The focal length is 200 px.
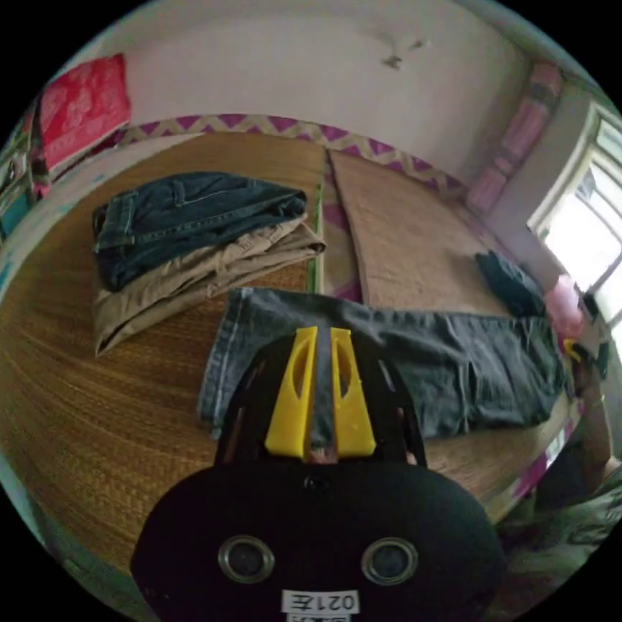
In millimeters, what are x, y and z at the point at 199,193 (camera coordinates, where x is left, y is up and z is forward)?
(246, 259, 372)

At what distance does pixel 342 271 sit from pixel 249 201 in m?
0.24

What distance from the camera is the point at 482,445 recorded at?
243 mm

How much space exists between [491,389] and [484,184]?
202.6cm

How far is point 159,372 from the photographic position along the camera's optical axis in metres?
0.22

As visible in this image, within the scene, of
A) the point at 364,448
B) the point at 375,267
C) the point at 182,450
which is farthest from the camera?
the point at 375,267

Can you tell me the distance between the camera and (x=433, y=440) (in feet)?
0.80

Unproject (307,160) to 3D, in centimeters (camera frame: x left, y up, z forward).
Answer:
(3.3, 79.1, 91.8)

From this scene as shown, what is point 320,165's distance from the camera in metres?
0.90

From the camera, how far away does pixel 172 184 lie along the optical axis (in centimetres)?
36.3

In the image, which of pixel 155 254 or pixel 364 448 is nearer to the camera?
pixel 364 448

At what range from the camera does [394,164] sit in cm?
148.4

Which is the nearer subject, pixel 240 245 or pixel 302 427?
pixel 302 427

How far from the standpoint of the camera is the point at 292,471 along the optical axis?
46mm

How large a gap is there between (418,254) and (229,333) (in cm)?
57.9

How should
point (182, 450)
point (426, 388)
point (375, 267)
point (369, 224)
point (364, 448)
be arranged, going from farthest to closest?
point (369, 224)
point (375, 267)
point (426, 388)
point (182, 450)
point (364, 448)

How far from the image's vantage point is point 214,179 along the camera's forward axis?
1.361 feet

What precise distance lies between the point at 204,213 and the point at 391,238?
1.701 feet

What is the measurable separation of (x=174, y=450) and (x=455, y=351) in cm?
51.7

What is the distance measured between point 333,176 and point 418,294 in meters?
0.76

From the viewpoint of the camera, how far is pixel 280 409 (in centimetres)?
7.1

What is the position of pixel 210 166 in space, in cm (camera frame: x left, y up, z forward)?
(42.8, 61.1, 68.7)

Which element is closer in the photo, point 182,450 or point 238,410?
point 238,410
